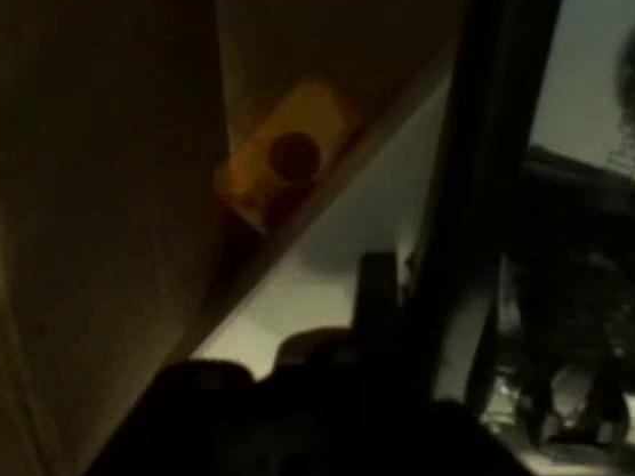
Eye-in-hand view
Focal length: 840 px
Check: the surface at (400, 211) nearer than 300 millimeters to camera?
Yes.
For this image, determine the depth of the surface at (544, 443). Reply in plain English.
Roughly 142 millimeters.
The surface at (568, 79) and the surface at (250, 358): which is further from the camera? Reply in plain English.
The surface at (250, 358) sits farther back.
